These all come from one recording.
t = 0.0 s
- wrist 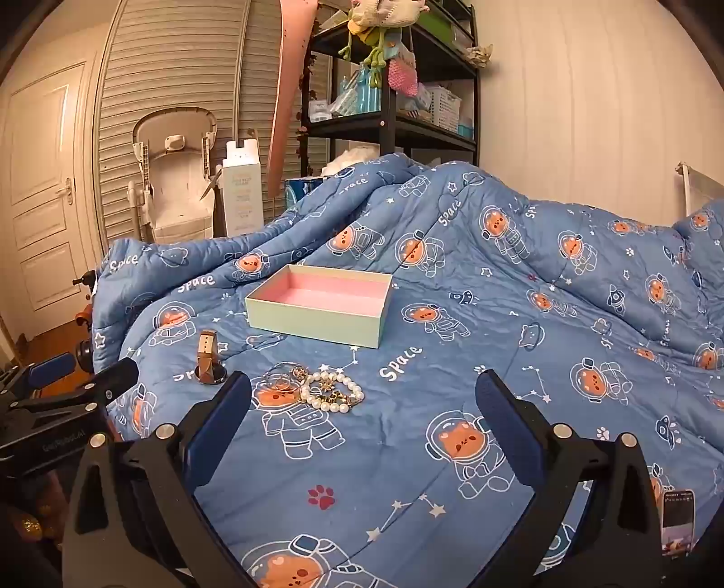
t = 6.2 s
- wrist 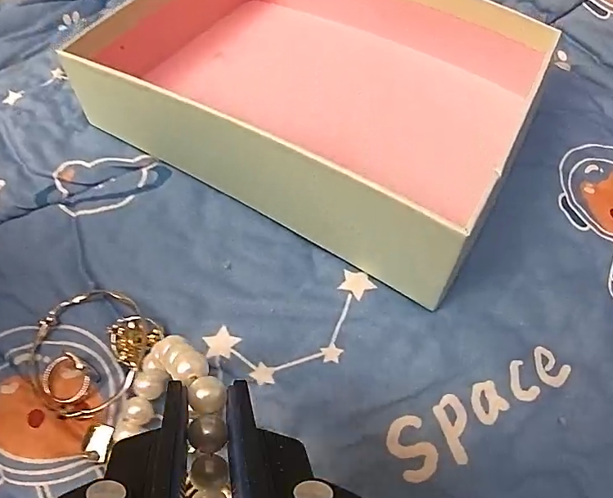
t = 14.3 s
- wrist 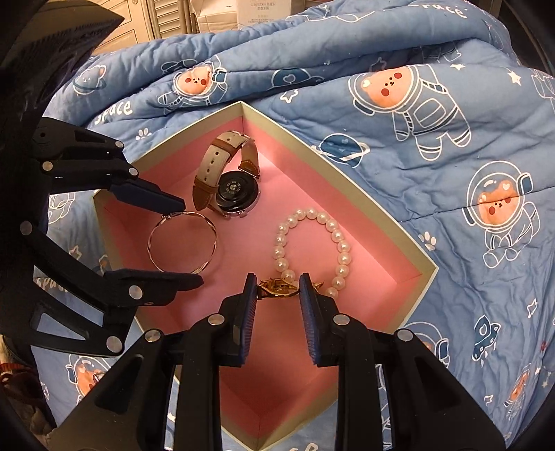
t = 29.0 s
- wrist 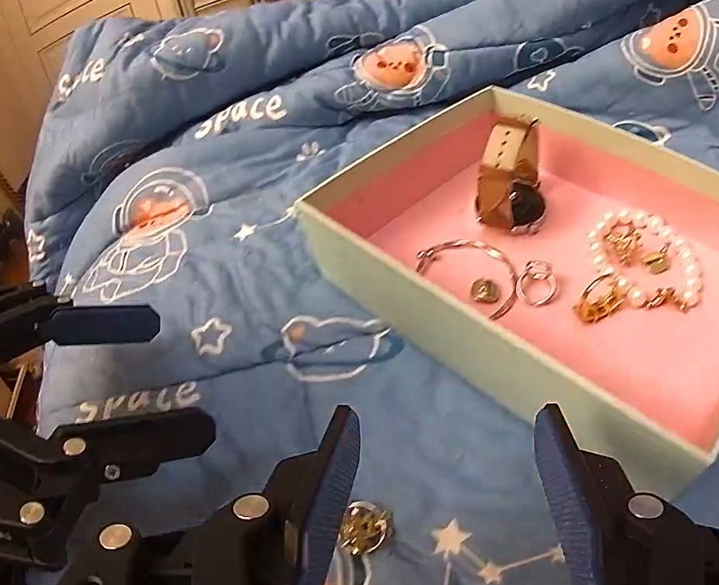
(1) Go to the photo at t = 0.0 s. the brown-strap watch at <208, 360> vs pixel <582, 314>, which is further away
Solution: pixel <582, 314>
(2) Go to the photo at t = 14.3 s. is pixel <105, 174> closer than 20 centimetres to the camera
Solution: yes
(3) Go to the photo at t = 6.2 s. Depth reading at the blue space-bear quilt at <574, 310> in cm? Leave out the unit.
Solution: 18.1
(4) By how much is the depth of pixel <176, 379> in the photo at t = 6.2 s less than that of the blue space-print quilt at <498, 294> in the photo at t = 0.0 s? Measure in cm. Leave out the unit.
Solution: 38.4
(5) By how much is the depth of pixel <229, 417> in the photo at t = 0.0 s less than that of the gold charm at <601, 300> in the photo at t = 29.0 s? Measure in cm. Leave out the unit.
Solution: 11.6
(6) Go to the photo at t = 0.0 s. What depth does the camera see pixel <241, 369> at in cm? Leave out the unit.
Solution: 31.0
